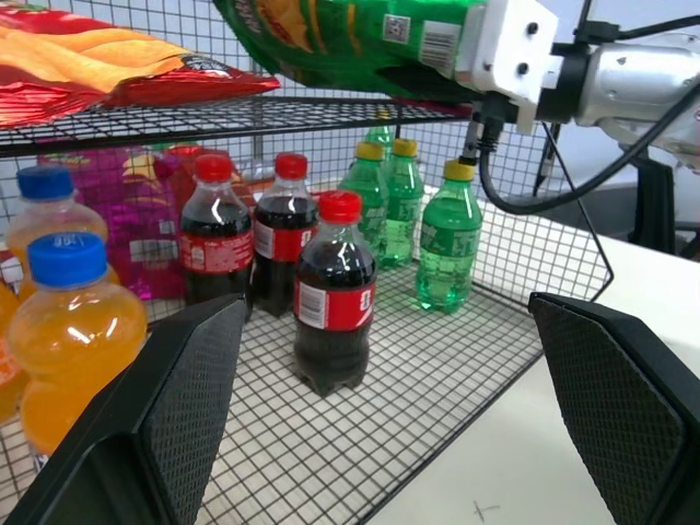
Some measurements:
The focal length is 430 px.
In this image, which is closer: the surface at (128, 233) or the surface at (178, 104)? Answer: The surface at (178, 104) is in front.
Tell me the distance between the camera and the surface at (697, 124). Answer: I'd say 24.0 cm.
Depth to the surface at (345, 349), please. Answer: Around 31.4 cm.
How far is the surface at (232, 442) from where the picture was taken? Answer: Around 28.8 cm.
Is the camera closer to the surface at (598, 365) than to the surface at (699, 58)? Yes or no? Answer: yes
